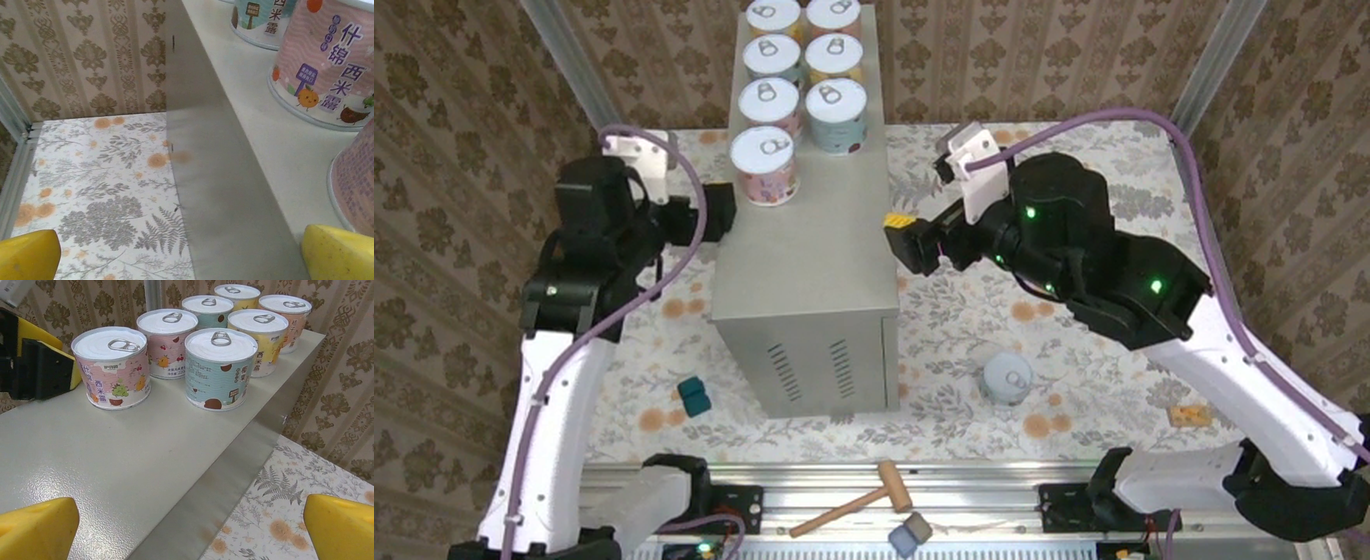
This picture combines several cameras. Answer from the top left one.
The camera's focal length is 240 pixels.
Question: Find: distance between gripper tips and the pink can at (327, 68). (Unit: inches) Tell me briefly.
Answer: My estimate: 4.1 inches.

